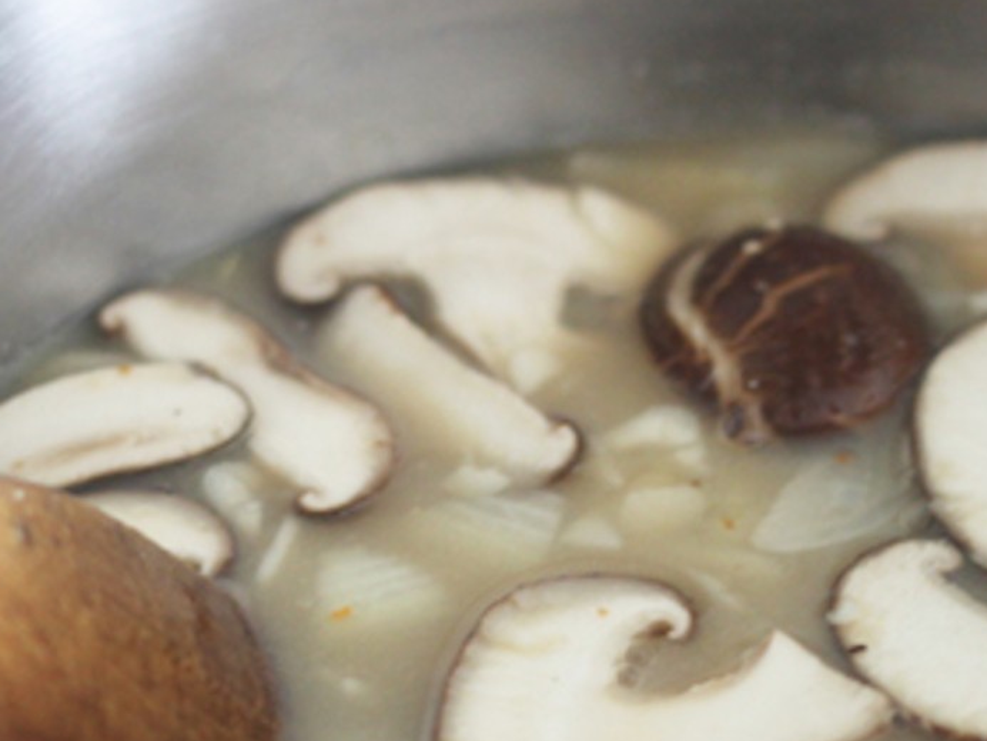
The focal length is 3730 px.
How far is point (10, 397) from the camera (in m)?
0.440
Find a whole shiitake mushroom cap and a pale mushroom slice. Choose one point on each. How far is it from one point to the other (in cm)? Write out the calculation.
Whole shiitake mushroom cap: pixel (785, 331), depth: about 43.0 cm
Pale mushroom slice: pixel (608, 730), depth: about 38.8 cm
Gap across the image: about 4.8 cm
Depth gap = 43.0 - 38.8 = 4.2 cm
Distance = sqrt(gap across the image^2 + depth gap^2) = sqrt(4.8^2 + 4.2^2) = 6.4 cm
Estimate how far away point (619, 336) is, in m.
0.445
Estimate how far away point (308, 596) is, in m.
0.414
